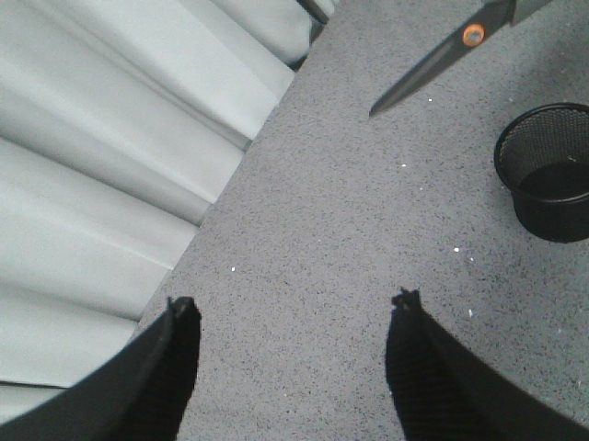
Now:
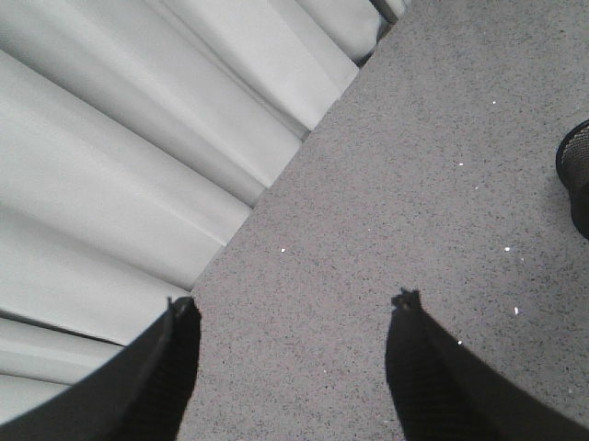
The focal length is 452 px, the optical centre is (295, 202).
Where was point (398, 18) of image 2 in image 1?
[328, 18]
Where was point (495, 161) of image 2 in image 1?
[436, 160]
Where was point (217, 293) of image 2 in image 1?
hidden
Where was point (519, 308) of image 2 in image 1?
[473, 310]
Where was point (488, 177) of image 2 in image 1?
[431, 177]
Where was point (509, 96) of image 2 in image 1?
[444, 93]
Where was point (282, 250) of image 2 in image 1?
[233, 269]
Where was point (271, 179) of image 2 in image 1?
[216, 195]
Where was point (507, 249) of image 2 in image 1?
[456, 250]
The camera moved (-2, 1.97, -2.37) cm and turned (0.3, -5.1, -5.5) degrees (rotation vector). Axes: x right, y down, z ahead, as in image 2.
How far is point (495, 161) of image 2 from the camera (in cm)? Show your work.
Match in image 1: (436, 160)
Lens distortion: small
Corrected for the turn = (436, 160) rotated by (-0.3, 5.1, 5.5) degrees = (485, 177)
Disparity in y = 177 - 161 = 16 px
Pixels from centre = 177 - 202 = -25 px
Depth = (focal length · move down - pixels from centre · move ahead) / disparity = (452 · 1.97 - (-25) · (-2.37)) / 16 = (890.44 - 59.25) / 16 = 831.19 / 16 = 51.9 cm
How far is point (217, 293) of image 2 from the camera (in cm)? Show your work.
Match in image 1: hidden, so can't triangulate
Estimated depth ≈ 65.0 cm
